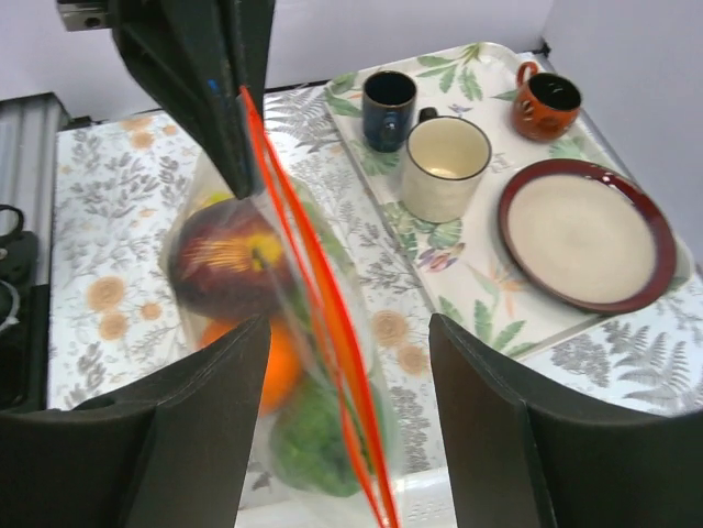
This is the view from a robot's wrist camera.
Query: If you stood where the camera is, facing the same way, which way, right or left, would you turn your head to look straight at the food at pixel (227, 264)?
Result: Left.
Query: Should the operator aim the camera further right or left to frame the food at pixel (227, 264) in the middle?
Result: Left.
Query: Of the right or left border of the picture, which does the leaf-patterned tray at pixel (472, 283) sit nearer to?
Result: Right.
